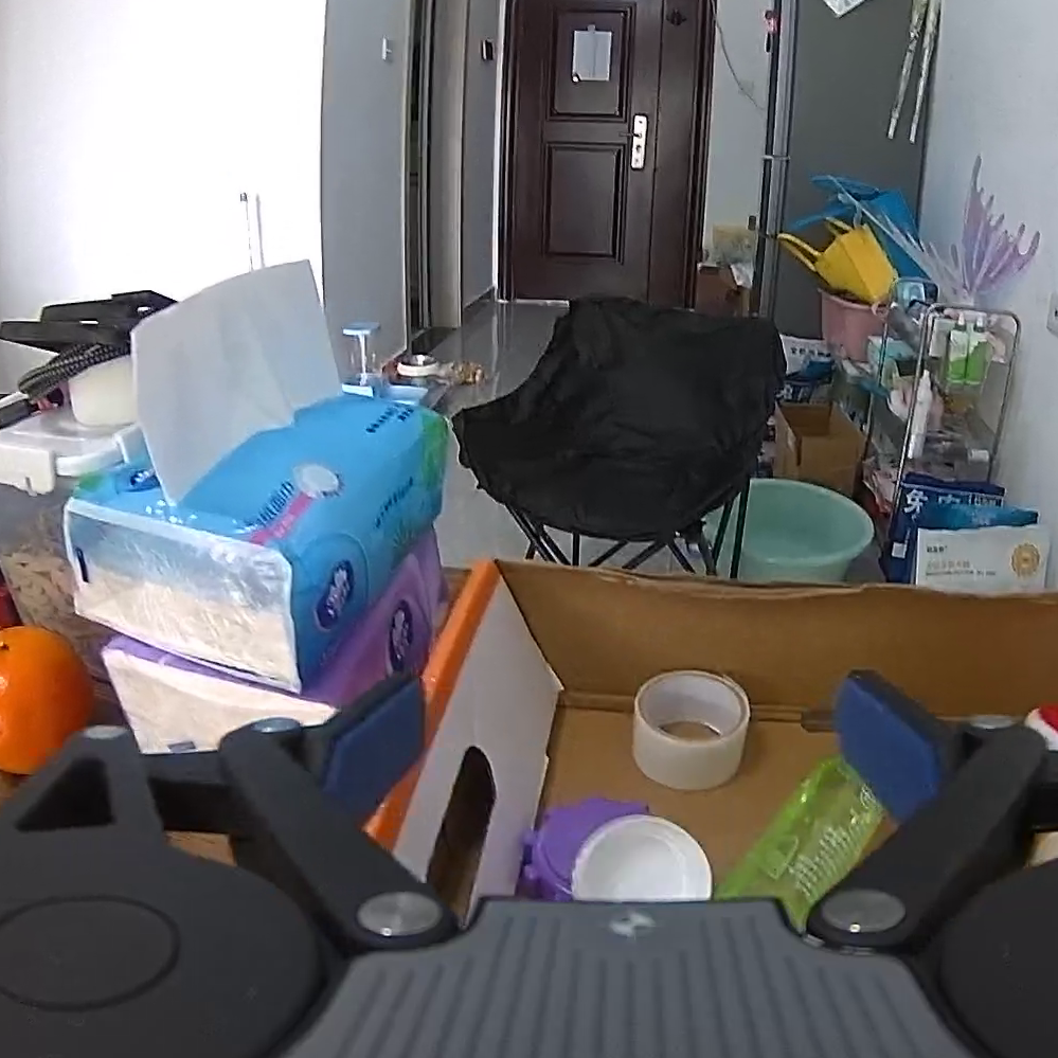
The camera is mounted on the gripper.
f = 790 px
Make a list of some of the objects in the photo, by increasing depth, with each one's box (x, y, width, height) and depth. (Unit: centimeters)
1. blue tissue pack: [66, 395, 383, 297], 22.1 cm
2. purple container: [519, 797, 130, 104], 23.6 cm
3. green plastic bottle: [716, 756, 168, 173], 23.6 cm
4. purple tissue pack: [103, 531, 345, 221], 23.9 cm
5. white tape roll: [633, 671, 117, 120], 30.9 cm
6. black folding chair: [453, 298, 332, 279], 153.7 cm
7. green plastic basin: [719, 479, 155, 103], 182.4 cm
8. cardboard box: [775, 405, 90, 91], 203.1 cm
9. cardboard box: [693, 265, 56, 52], 408.5 cm

